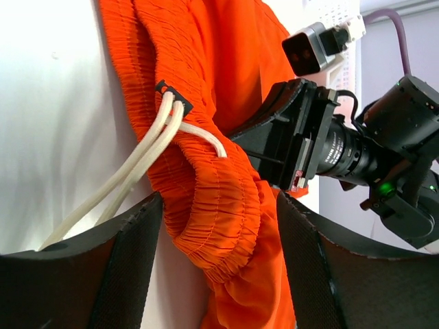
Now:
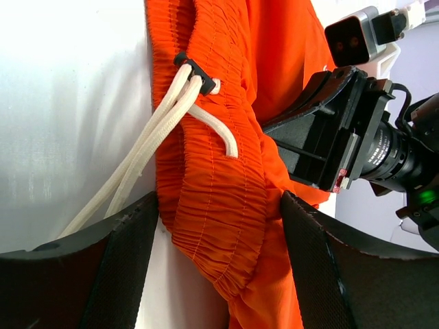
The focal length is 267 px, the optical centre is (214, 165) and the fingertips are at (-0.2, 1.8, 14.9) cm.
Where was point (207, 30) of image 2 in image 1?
[168, 60]
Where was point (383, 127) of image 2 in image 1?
[336, 129]
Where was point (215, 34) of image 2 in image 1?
[174, 62]
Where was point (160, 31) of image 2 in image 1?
[124, 66]
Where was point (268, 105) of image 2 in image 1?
[229, 116]
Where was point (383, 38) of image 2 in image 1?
[330, 50]
